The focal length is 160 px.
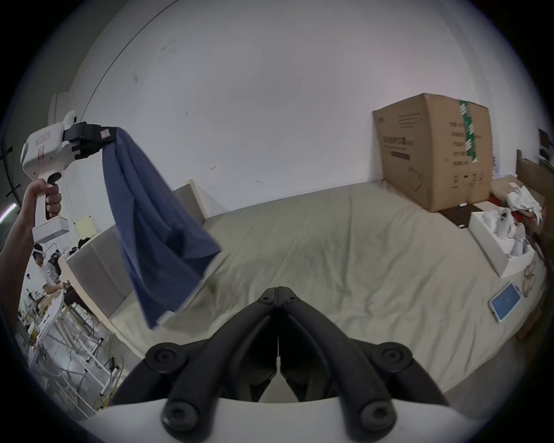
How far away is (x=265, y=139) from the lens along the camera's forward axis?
1.036m

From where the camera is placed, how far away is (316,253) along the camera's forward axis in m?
0.523

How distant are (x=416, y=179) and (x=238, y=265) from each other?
0.876 metres

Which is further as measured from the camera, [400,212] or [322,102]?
[322,102]

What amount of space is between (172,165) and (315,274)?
4.855 feet

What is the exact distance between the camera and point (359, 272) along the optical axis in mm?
394

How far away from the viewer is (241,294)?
44.3cm

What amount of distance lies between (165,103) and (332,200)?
5.244 ft

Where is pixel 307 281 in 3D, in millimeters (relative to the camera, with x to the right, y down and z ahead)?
(84, 164, 423)

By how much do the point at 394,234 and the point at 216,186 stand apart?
1.246 m

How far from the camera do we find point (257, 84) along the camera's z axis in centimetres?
85.8

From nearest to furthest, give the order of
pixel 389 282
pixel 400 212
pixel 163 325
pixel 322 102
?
pixel 389 282 → pixel 163 325 → pixel 400 212 → pixel 322 102

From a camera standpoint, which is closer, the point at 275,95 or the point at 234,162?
the point at 275,95

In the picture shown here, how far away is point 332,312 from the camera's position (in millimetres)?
317

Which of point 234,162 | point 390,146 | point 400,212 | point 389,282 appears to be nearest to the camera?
point 389,282

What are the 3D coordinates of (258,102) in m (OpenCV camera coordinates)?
(-0.125, -0.812, 0.920)

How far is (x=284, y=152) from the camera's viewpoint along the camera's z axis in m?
1.060

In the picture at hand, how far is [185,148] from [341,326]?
1.502 metres

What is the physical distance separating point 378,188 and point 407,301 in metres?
0.798

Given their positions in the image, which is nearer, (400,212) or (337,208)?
(400,212)

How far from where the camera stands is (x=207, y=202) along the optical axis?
134.3cm

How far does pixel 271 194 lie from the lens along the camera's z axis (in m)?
1.217

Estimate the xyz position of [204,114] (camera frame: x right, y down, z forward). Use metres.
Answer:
(-0.552, -0.820, 1.004)
